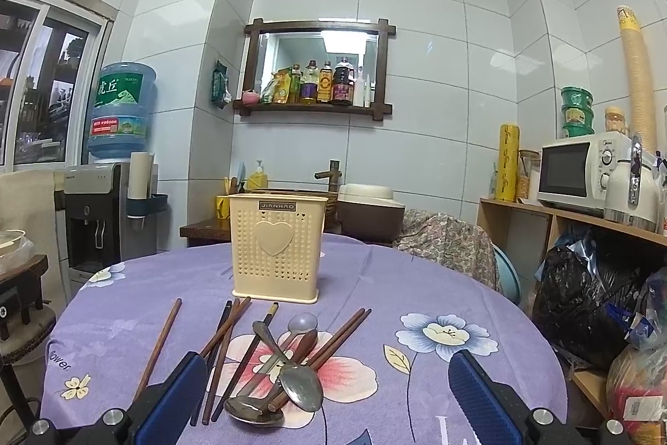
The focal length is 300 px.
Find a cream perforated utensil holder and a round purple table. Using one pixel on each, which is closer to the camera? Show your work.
Cream perforated utensil holder: pixel (275, 250), depth ≈ 42.9 cm
Round purple table: pixel (423, 391), depth ≈ 26.0 cm
Depths: 26.0 < 42.9
Closer to the camera: round purple table
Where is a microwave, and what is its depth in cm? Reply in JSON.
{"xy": [576, 172], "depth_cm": 70.6}
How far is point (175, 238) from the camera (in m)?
1.133
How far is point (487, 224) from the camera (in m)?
1.364
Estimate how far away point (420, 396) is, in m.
0.252
